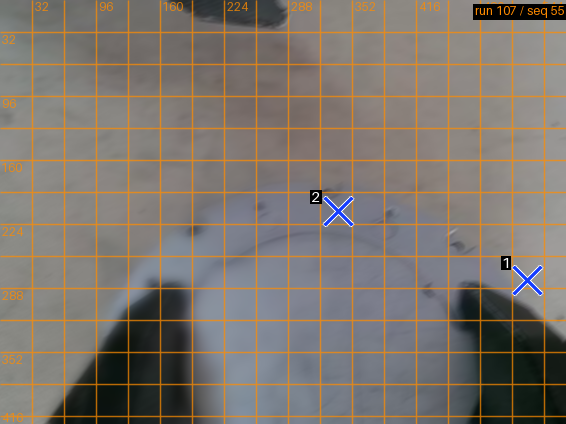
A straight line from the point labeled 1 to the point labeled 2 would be 6 centimetres long.
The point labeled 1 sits 14 centimetres from the camera.
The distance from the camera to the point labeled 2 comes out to 12 centimetres.
